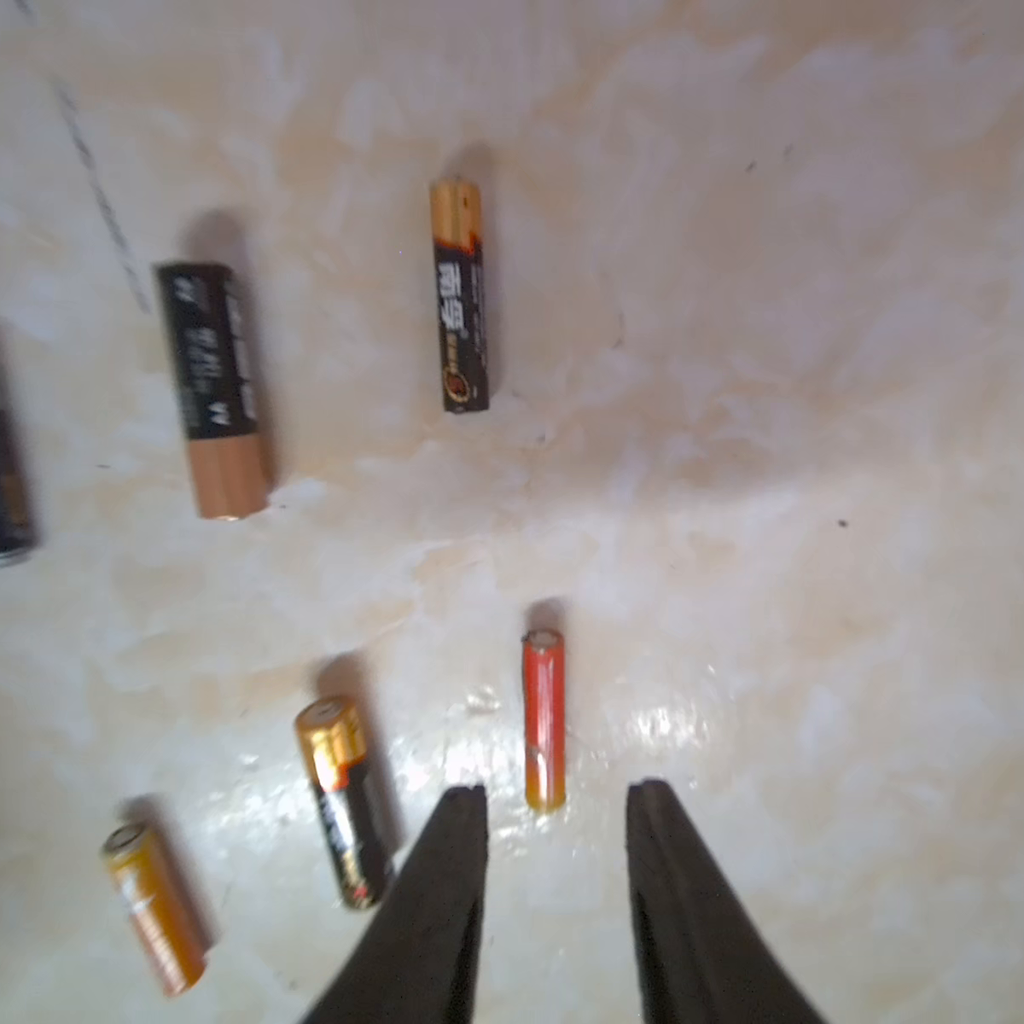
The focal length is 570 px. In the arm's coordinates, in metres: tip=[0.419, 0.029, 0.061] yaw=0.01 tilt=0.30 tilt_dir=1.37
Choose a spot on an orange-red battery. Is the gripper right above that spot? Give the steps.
Orange-red battery: at (542, 645)
Going straight down, the gripper lands at: (541, 698)
Offset right in the image ≈ 0.000 m
Offset up in the image ≈ 0.013 m
Image right, in the arm's axes = (cos(yaw), sin(yaw)) = (cos(0.01), sin(0.01)) = (1.000, 0.010)
Image up, in the arm's axes = (-sin(yaw), cos(yaw)) = (-0.010, 1.000)
Move = offset right · image right + offset up · image up = 0.000 · (1.000, 0.010) + 0.013 · (-0.010, 1.000) = (0.000, 0.013) m
New position = tip + move = (0.419, 0.029) + (0.000, 0.013) = (0.419, 0.042) m
Distance to move = √(0.000² + 0.013²) = 0.013 m
Lined up (within 0.02 m)? 0.013 < 0.02, so yes
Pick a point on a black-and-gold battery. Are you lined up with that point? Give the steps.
Black-and-gold battery: at (332, 723)
Going straight down, the gripper lands at: (541, 698)
Offset right in the image ≈ -0.050 m
Offset up in the image ≈ -0.004 m
Image right, in the arm's axes = (cos(yaw), sin(yaw)) = (cos(0.01), sin(0.01)) = (1.000, 0.010)
Image up, in the arm's axes = (-sin(yaw), cos(yaw)) = (-0.010, 1.000)
Move = offset right · image right + offset up · image up = -0.050 · (1.000, 0.010) + (-0.004) · (-0.010, 1.000) = (-0.050, -0.005) m
New position = tip + move = (0.419, 0.029) + (-0.050, -0.005) = (0.369, 0.024) m
Distance to move = √((-0.050)² + (-0.005)²) = 0.050 m
Lined up (within 0.02 m)? 0.050 ≥ 0.02, so no
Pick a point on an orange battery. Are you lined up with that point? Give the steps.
Orange battery: at (132, 851)
Going straight down, the gripper lands at: (541, 698)
Offset right in the image ≈ -0.102 m
Offset up in the image ≈ -0.038 m
Image right, in the arm's axes = (cos(yaw), sin(yaw)) = (cos(0.01), sin(0.01)) = (1.000, 0.010)
Image up, in the arm's axes = (-sin(yaw), cos(yaw)) = (-0.010, 1.000)
Move = offset right · image right + offset up · image up = -0.102 · (1.000, 0.010) + (-0.038) · (-0.010, 1.000) = (-0.102, -0.039) m
New position = tip + move = (0.419, 0.029) + (-0.102, -0.039) = (0.317, -0.010) m
Distance to move = √((-0.102)² + (-0.039)²) = 0.109 m
Lined up (within 0.02 m)? 0.109 ≥ 0.02, so no
